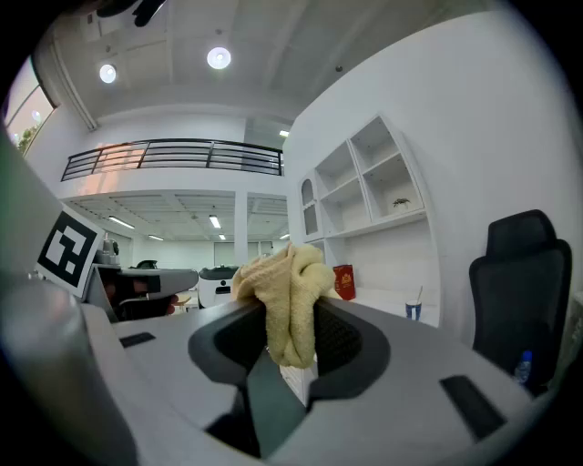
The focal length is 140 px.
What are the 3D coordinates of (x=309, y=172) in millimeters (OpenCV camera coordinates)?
(157, -529, 1189)

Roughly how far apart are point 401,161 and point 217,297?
176.0cm

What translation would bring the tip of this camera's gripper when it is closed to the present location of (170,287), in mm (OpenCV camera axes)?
(-131, 12, 13)

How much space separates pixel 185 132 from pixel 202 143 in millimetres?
609

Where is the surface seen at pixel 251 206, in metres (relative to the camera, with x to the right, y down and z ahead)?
(-0.997, -0.607, 3.309)

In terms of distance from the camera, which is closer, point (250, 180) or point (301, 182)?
point (301, 182)

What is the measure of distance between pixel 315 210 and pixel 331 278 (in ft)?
3.35

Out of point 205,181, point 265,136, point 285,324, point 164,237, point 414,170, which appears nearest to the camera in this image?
point 285,324

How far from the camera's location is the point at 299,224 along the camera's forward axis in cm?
205.5

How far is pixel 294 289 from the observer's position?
0.10 metres

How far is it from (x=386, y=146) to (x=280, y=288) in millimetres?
1071

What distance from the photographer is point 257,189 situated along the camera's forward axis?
2.46 metres

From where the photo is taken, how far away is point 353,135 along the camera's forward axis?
2.444 feet

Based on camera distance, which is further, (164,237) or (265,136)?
(164,237)

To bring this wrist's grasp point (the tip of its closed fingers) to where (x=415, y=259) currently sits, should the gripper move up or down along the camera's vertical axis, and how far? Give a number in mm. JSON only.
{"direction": "down", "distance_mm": 118}

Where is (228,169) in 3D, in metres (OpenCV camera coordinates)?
(-1.202, -1.147, 2.330)

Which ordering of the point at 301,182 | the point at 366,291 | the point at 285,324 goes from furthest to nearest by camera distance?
the point at 301,182 → the point at 366,291 → the point at 285,324

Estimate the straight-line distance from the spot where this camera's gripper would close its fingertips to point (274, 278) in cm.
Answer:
2.1

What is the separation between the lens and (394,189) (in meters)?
0.73

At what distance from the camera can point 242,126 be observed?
2.91 m

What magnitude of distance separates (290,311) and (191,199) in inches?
145.31

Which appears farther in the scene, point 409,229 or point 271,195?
point 271,195

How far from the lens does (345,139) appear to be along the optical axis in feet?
2.69

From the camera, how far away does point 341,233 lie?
34.43 inches

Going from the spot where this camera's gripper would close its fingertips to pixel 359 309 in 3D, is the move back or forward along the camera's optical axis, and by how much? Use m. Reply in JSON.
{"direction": "back", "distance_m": 0.035}

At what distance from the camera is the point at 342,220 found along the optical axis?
1144 millimetres

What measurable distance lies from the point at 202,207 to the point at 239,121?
8.182 ft
